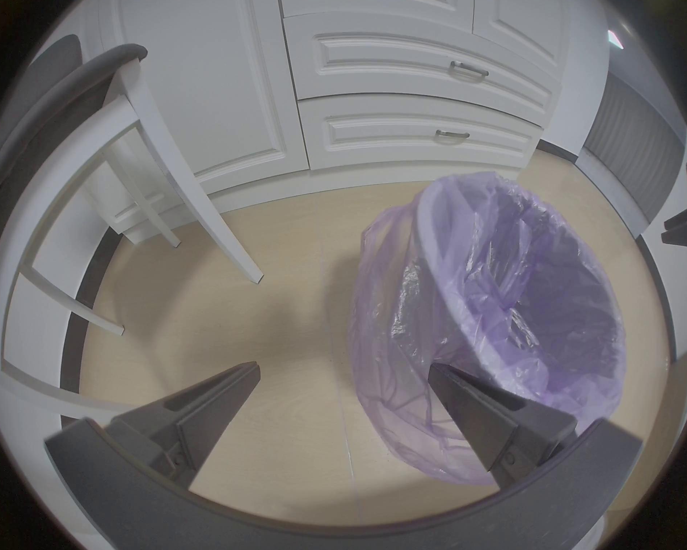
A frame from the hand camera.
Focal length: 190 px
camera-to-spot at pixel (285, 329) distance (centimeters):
33.5
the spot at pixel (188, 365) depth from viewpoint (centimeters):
29.7
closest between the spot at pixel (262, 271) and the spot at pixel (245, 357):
spot at pixel (245, 357)
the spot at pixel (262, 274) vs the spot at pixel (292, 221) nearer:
spot at pixel (262, 274)
